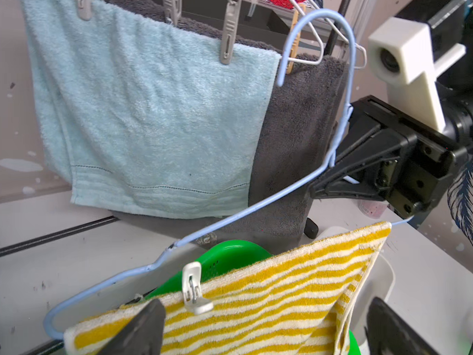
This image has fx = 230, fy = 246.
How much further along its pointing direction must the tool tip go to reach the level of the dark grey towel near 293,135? Approximately 28.6 cm
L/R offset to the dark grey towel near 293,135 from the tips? Right: 4.5 cm
